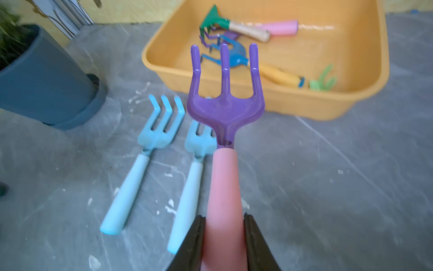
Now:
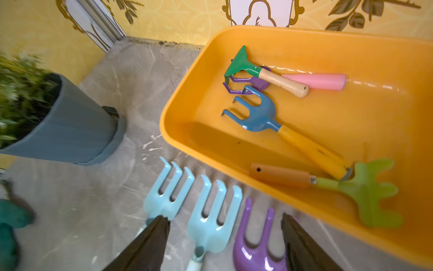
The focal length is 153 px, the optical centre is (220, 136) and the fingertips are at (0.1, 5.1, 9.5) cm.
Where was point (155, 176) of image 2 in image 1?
[145, 120]
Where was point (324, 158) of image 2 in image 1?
[283, 74]
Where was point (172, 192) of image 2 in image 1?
[165, 126]
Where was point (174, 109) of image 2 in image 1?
[156, 49]
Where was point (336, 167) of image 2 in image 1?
[293, 79]
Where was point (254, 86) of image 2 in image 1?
[226, 37]
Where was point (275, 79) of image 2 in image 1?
[243, 28]
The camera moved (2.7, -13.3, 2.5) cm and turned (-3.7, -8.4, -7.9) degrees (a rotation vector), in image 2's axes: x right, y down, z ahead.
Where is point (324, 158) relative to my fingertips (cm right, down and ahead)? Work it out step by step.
In image 1: (283, 74)
Lens distortion: small
With the camera's turn undone = (283, 74) rotated by (3.7, 8.4, 7.9) degrees = (323, 69)
Shift in y = 69 - 158 = -89 px
Pixels from centre = 69 - 136 = -67 px
Depth = (focal length * move down - pixels from centre * move ahead) / shift = (153 * (-13.3) - (-67) * 2.5) / (-89) = (-2034.9 - (-167.5)) / (-89) = -1867.4 / (-89) = 21.0 cm
Right of the camera ~ 14.3 cm
Down from the camera ~ 2.8 cm
Offset = (right, down, depth) - fingertips = (14.3, 2.8, 21.0) - (0.1, 5.1, 9.5) = (14.2, -2.3, 11.5) cm
Between the fingers? no
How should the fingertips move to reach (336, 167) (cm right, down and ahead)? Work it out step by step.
In image 1: (293, 79)
Lens distortion: small
With the camera's turn undone = (293, 79) rotated by (3.7, 8.4, 7.9) degrees = (334, 75)
Shift in y = 75 - 167 = -92 px
Pixels from centre = 75 - 136 = -61 px
Depth = (focal length * move down - pixels from centre * move ahead) / shift = (153 * (-13.3) - (-61) * 2.5) / (-92) = (-2034.9 - (-152.5)) / (-92) = -1882.4 / (-92) = 20.5 cm
Right of the camera ~ 15.6 cm
Down from the camera ~ 3.8 cm
Offset = (right, down, depth) - fingertips = (15.6, 3.8, 20.5) - (0.1, 5.1, 9.5) = (15.5, -1.3, 11.0) cm
Between the fingers? no
